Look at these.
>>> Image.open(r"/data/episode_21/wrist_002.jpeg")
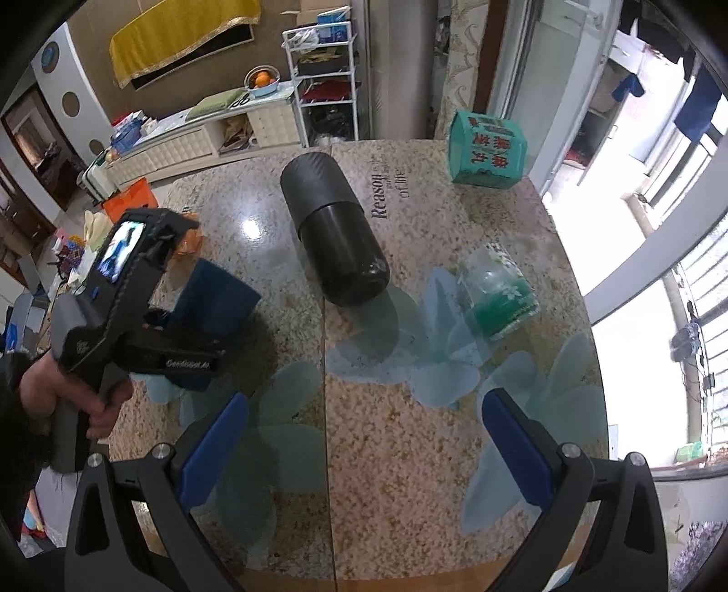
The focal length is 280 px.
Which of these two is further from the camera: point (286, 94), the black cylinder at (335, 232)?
point (286, 94)

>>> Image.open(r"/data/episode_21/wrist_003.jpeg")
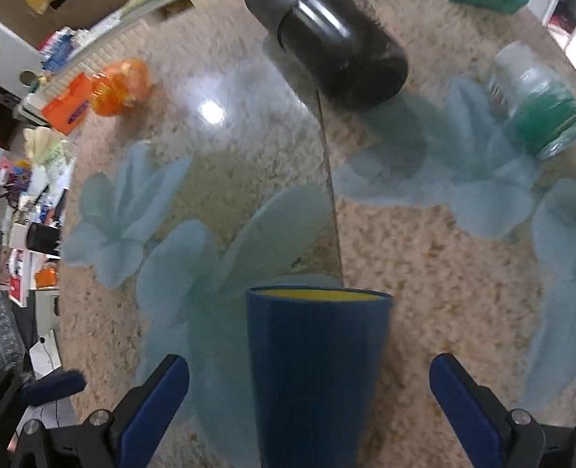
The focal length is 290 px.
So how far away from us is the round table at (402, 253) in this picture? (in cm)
17.4 centimetres

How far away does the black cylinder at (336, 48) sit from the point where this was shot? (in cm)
15.8 centimetres

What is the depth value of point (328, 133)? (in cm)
20.8 centimetres

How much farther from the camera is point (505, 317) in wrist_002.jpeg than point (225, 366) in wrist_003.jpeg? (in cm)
3.4 centimetres

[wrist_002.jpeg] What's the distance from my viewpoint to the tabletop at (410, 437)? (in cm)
23.6 centimetres

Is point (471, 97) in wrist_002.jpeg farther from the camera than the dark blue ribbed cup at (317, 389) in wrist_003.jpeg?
yes

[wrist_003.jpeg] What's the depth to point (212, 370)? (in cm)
18.9 centimetres

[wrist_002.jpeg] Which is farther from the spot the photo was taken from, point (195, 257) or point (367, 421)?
point (195, 257)

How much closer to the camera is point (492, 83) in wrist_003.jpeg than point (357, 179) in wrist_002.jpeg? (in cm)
20.7 centimetres

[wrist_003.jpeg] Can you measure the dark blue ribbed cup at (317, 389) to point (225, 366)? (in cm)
10.6 centimetres

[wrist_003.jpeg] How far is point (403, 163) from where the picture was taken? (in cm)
18.8 centimetres

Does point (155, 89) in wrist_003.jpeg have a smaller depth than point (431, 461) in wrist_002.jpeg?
no

